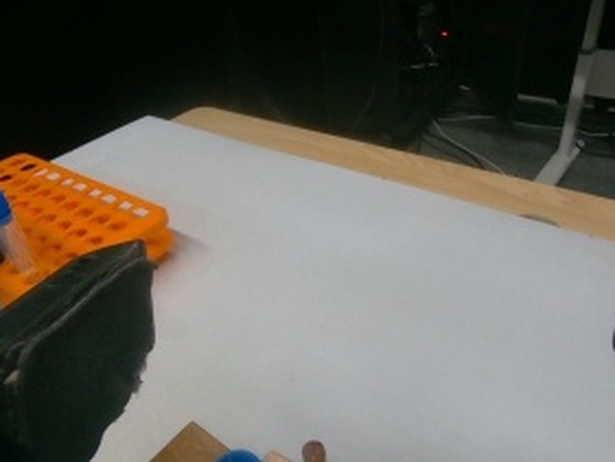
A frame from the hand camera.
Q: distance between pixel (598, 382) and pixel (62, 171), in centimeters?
Close to 48.5 cm.
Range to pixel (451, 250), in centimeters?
Depth: 39.1 cm.
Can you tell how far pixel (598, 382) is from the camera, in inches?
Looks like 10.9 in.
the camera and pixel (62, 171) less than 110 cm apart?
Yes.
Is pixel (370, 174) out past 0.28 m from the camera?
Yes.
